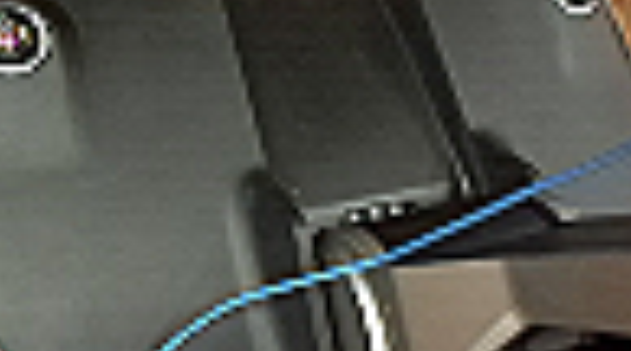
> What's the z-distance of the spot at (9, 302) from the camera?
[A] 0.634 m
[B] 0.374 m
B
> I'd like the distance from the camera to the spot at (3, 120).
[A] 0.398 m
[B] 0.204 m
A
> Judging by depth only, is the spot at (328, 172) nearer to the viewer than the spot at (42, 250)?
[A] No
[B] Yes
A
> camera to the spot at (413, 334) distance pls
[A] 0.218 m
[B] 0.347 m
B
